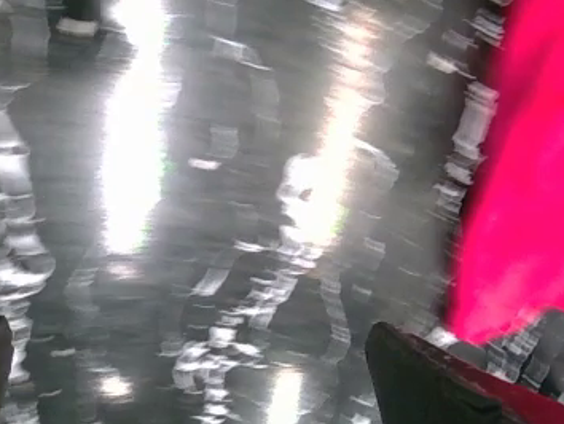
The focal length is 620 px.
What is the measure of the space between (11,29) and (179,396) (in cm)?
23.3

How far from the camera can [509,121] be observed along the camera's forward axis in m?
0.36

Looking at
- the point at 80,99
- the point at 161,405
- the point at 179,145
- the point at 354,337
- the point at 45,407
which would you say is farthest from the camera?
the point at 354,337

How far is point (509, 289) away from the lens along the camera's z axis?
40.7cm

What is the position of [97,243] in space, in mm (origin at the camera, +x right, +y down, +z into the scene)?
(-96, 16, 317)

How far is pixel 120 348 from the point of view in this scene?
348 millimetres

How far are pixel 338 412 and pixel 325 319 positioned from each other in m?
0.08

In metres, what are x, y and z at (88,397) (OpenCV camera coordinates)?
(-0.116, 0.111, 0.354)

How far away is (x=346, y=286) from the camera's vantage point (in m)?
0.39

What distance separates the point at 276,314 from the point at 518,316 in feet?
0.53

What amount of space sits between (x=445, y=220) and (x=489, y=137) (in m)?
0.05

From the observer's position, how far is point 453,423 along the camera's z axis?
4.10 inches

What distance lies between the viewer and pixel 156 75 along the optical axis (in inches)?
11.57

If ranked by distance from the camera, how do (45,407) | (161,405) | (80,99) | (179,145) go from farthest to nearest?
(161,405) > (45,407) > (179,145) > (80,99)

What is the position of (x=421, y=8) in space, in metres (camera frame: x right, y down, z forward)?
(0.068, -0.101, 0.330)

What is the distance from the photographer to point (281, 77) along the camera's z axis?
31.7cm

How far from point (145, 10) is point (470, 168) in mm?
210

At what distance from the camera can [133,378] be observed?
14.16 inches

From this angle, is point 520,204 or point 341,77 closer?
point 341,77

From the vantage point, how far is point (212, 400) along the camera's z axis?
38.9 centimetres

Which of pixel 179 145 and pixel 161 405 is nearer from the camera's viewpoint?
pixel 179 145

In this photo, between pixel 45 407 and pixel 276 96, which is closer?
pixel 276 96

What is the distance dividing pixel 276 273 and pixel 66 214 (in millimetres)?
127
